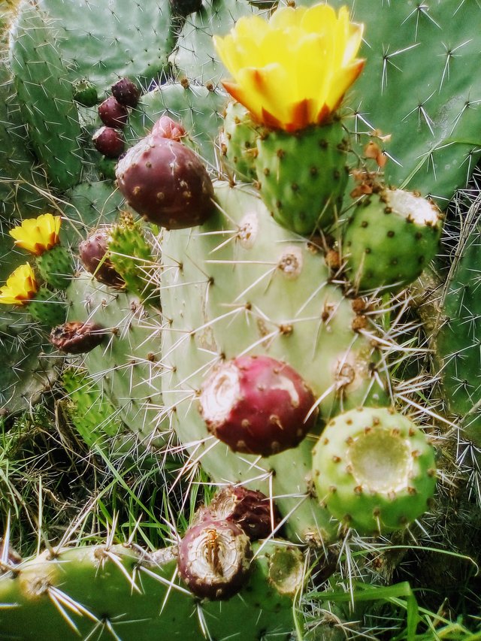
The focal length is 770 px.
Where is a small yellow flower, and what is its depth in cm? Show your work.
Pixel: (37, 234)
Edges: (15, 242), (59, 225)
Size in pixels = sqrt((59 - 15)^2 + (242 - 225)^2) = 47 px
True size: about 4.1 cm
Depth = focal length * true size / size in pixels = 770 * 4.1 / 47 = 67.2 cm
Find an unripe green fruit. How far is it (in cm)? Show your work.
Pixel: (374, 470)
Edges: (340, 415), (407, 523)
Size in pixels = sqrt((407 - 340)^2 + (523 - 415)^2) = 127 px
True size: about 5.8 cm
Depth = focal length * true size / size in pixels = 770 * 5.8 / 127 = 35.2 cm
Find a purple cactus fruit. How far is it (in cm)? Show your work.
Pixel: (258, 406)
Edges: (201, 391), (315, 419)
Size in pixels = sqrt((315 - 201)^2 + (419 - 391)^2) = 117 px
True size: about 5.7 cm
Depth = focal length * true size / size in pixels = 770 * 5.7 / 117 = 37.5 cm
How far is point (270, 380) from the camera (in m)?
0.375
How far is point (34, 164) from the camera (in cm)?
87.4
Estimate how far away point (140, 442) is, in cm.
65.3
